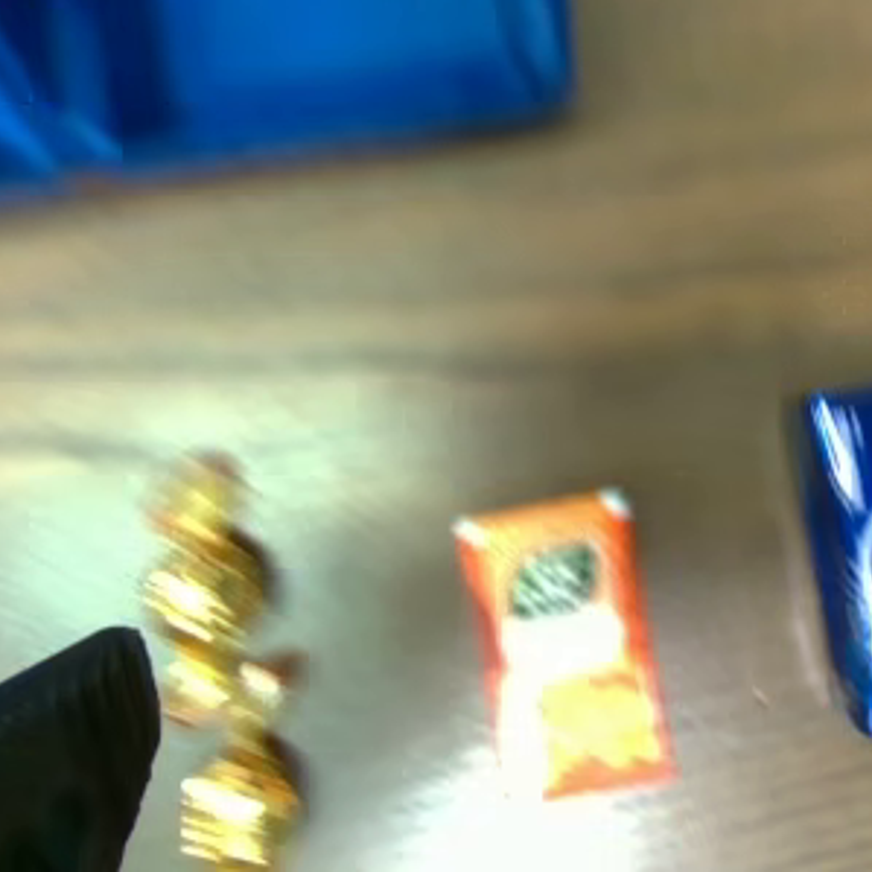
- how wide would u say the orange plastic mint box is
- I'd estimate 36 millimetres.
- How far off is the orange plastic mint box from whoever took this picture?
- It's 211 millimetres away.
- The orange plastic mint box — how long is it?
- It measures roughly 63 millimetres.
